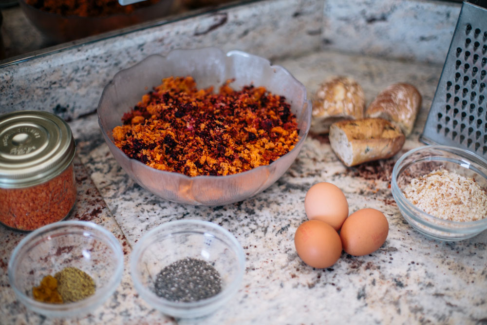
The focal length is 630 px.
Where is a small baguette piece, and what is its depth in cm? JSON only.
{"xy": [365, 140], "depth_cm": 70.0}
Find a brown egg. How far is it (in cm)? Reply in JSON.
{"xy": [317, 244], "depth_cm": 58.6}
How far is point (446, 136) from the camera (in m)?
0.730
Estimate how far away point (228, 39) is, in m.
0.837
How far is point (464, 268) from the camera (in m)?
0.620
